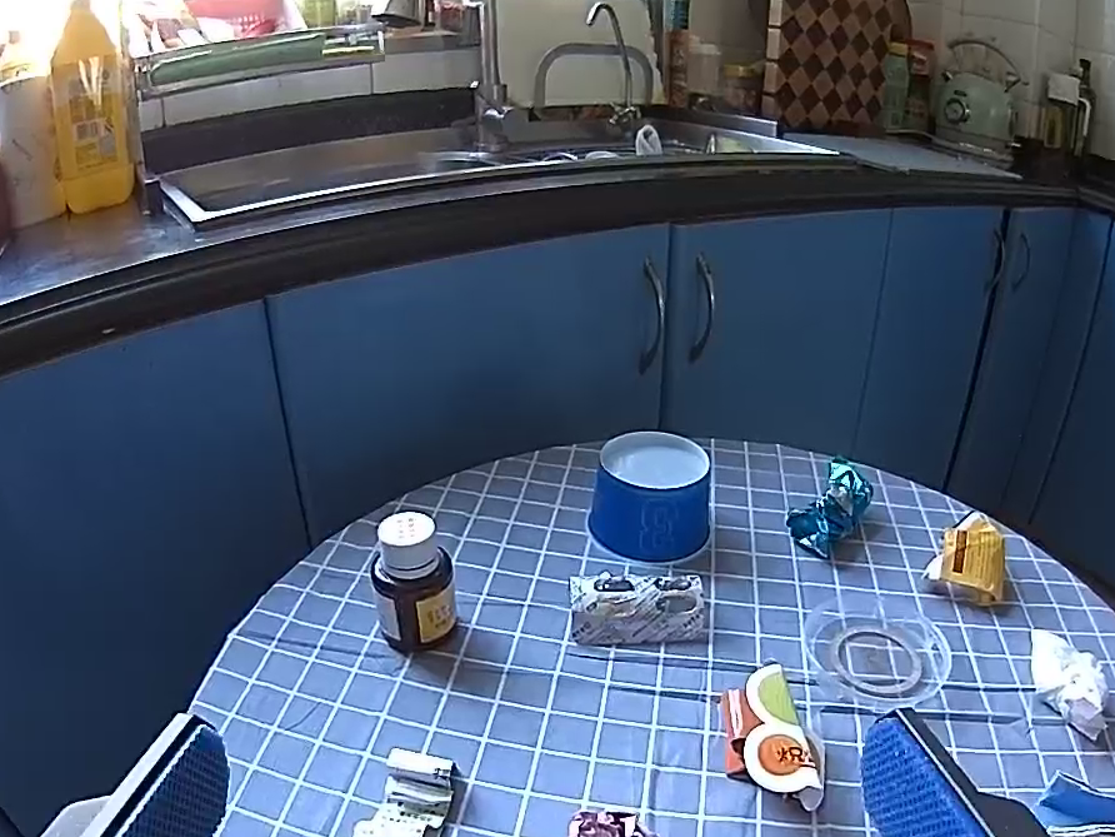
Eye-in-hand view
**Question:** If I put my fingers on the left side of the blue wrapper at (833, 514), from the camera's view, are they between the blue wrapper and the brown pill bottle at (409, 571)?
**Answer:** yes

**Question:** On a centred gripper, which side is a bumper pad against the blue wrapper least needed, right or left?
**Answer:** left

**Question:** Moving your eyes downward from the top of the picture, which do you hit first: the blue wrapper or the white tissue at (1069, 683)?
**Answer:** the blue wrapper

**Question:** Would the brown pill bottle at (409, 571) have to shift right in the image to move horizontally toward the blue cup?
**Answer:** yes

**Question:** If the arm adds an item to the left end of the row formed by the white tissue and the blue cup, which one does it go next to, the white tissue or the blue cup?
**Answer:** the blue cup

